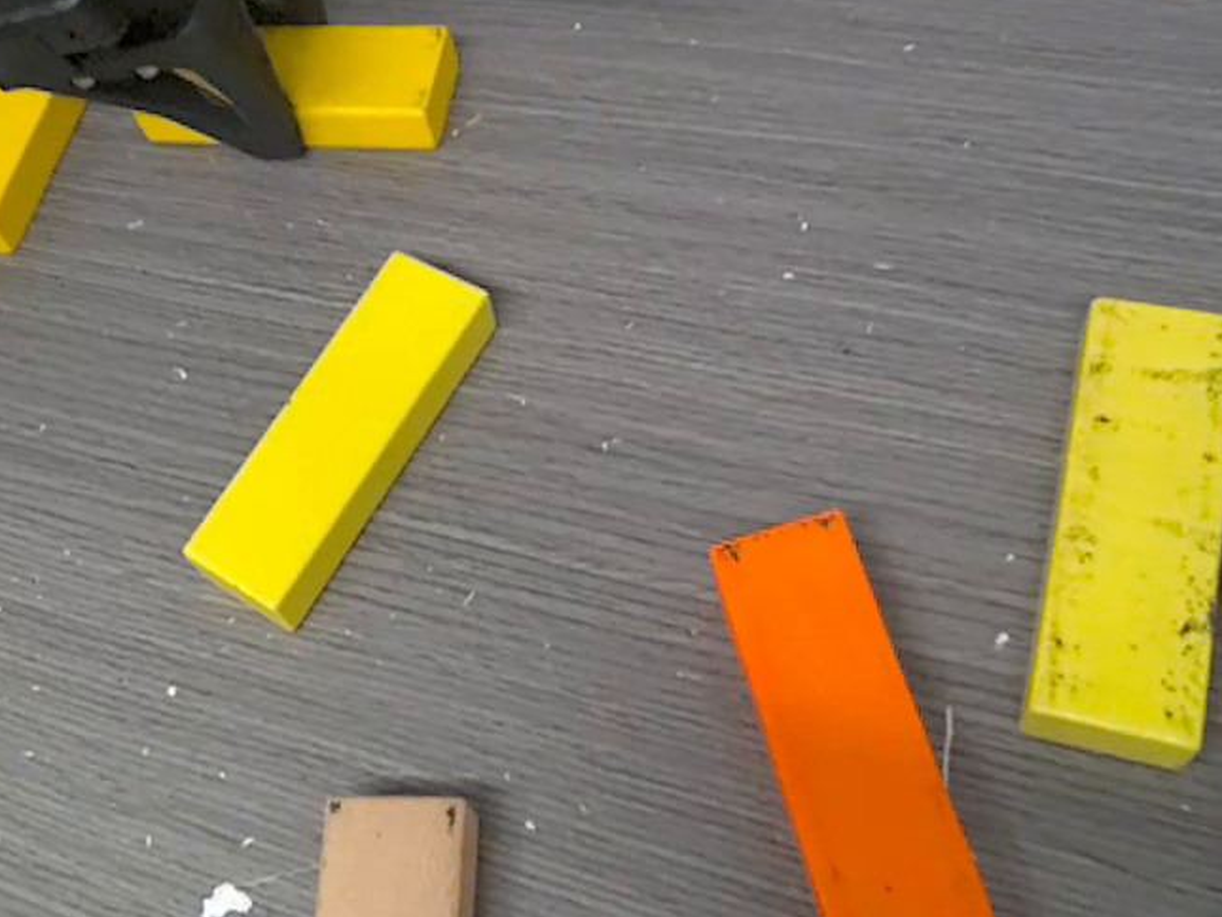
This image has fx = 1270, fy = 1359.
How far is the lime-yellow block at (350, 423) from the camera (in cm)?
29.3
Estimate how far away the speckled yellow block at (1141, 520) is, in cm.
25.2
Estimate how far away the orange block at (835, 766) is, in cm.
24.1
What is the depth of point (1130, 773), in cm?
24.2
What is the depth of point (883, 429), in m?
0.284
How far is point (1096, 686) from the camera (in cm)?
23.6
